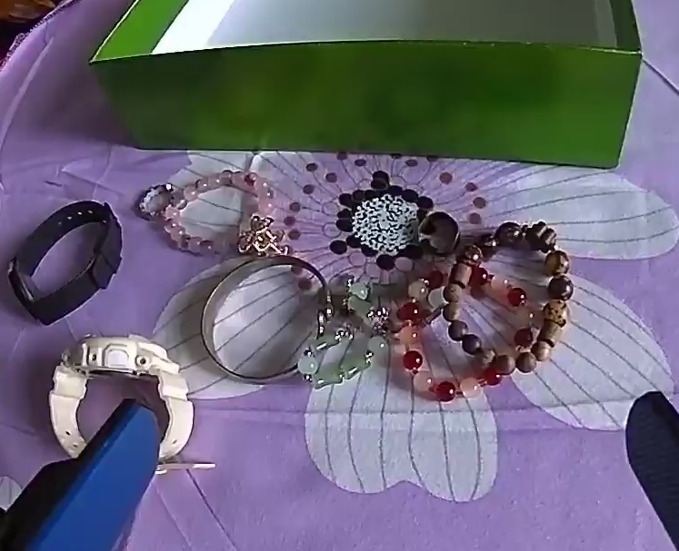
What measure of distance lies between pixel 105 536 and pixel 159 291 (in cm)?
19.6

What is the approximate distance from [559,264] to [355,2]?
0.810 feet

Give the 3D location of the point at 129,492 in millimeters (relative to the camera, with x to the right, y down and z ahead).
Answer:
(-41, 42, 96)

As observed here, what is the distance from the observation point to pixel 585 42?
0.957 ft

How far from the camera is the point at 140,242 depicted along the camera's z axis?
11.45 inches

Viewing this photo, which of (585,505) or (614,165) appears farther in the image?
(614,165)

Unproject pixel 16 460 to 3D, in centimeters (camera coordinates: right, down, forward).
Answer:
(-16.5, 9.5, 23.8)

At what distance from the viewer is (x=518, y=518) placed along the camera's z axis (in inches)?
7.24

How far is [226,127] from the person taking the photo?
0.291m

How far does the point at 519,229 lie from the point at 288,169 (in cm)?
12.5

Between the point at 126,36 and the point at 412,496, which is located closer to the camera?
the point at 412,496

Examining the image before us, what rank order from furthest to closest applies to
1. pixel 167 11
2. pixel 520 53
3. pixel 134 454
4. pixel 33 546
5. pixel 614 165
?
pixel 167 11 > pixel 614 165 > pixel 520 53 > pixel 134 454 > pixel 33 546

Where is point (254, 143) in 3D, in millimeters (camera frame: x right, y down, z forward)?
(-47, -71, 298)

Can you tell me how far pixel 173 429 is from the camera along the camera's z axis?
0.220 m

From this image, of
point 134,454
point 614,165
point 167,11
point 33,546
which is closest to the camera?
point 33,546

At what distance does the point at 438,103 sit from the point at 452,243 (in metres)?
0.064

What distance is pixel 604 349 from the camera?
20.7 cm

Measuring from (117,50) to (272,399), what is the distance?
0.212m

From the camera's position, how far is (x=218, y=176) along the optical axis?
11.65 inches

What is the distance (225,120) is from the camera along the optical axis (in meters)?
0.285

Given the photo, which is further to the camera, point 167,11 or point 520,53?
point 167,11

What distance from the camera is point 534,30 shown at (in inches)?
12.03

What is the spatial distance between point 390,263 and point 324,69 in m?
0.092
